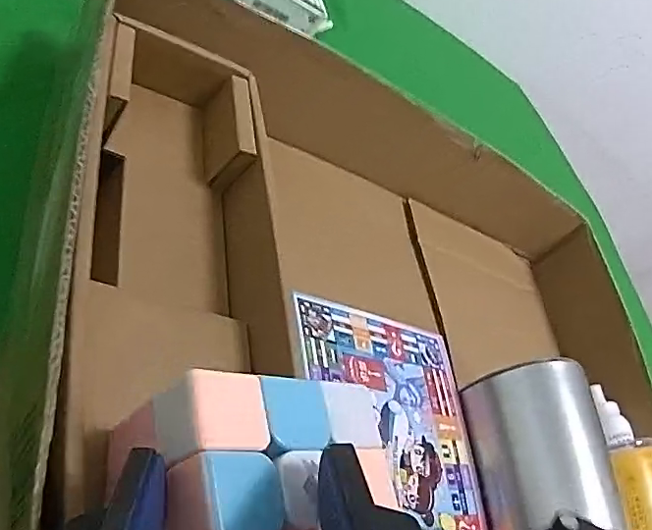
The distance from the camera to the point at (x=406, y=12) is 92.8 cm.
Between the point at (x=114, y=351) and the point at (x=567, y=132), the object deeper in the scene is the point at (x=567, y=132).
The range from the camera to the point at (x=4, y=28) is 32.1 cm.
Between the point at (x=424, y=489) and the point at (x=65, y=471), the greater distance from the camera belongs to the point at (x=424, y=489).
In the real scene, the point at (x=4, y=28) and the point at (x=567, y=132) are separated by 126.6 cm, point to point.
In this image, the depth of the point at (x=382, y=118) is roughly 41.7 cm.
